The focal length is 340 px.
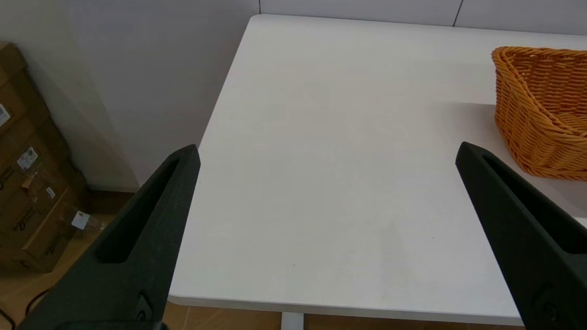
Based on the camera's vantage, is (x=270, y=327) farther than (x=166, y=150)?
No

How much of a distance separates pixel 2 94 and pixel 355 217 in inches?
34.24

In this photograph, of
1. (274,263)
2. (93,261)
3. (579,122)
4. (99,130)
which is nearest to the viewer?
(93,261)

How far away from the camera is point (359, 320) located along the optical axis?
87.5 centimetres

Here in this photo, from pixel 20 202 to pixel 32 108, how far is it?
239mm

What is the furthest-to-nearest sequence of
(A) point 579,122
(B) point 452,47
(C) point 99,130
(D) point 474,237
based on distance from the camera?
(C) point 99,130
(B) point 452,47
(A) point 579,122
(D) point 474,237

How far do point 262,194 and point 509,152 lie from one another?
31.3 cm

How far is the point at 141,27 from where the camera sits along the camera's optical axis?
0.720m

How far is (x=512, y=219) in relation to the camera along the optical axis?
0.088 metres

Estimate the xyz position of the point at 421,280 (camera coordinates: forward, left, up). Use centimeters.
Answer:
(29.8, -11.4, -10.3)

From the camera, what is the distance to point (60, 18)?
2.405ft

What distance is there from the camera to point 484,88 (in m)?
0.529

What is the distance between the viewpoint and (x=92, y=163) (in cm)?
107.0

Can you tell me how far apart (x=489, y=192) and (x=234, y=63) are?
503 mm

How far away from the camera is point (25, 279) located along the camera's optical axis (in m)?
0.999

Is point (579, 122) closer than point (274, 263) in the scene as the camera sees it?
No

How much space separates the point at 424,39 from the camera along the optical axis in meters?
0.639

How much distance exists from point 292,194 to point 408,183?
0.132 m

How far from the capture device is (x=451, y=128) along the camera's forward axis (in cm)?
45.3

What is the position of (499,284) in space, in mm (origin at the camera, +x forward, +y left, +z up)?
(297, -185, -107)

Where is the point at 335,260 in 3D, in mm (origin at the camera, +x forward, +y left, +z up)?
(311, -39, -87)

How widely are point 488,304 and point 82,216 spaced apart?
114.1 cm

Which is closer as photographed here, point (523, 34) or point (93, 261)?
point (93, 261)
